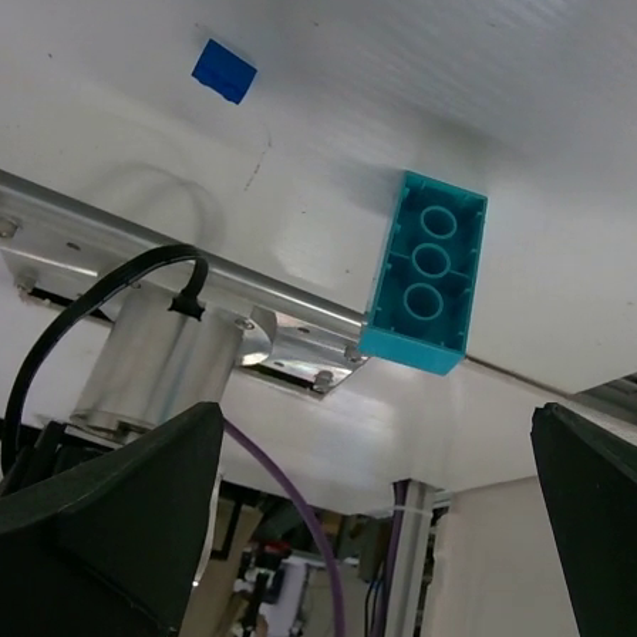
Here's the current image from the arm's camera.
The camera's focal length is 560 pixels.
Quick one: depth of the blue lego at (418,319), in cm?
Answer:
17.4 cm
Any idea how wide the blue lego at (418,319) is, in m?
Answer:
0.031 m
